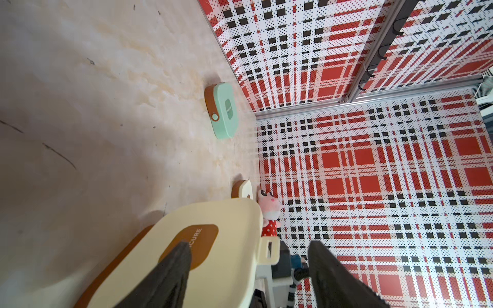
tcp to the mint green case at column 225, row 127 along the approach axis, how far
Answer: 0.27 metres
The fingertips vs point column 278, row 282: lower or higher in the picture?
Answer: higher
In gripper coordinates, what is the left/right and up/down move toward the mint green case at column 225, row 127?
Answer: 0.05 metres left and 0.03 metres down
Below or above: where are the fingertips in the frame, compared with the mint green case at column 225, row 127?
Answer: below
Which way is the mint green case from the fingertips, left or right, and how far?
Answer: 0.05 metres left
